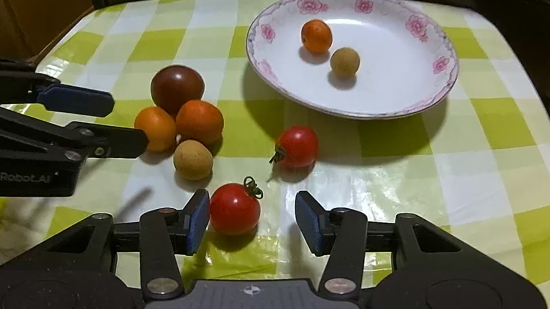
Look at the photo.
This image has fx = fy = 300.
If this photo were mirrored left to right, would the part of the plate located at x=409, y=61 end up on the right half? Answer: no
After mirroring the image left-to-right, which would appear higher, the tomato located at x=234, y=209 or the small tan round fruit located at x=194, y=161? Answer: the small tan round fruit
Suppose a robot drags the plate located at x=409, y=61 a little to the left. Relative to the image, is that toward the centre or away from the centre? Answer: toward the centre
